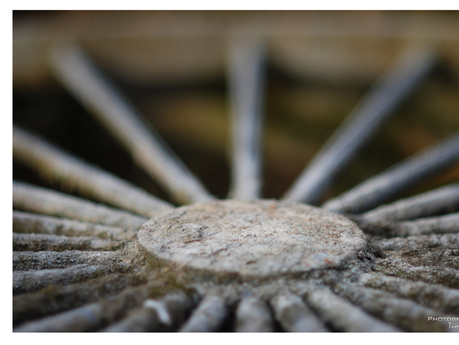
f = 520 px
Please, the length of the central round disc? 8.0 cm.
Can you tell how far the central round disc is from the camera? 18.1 cm.
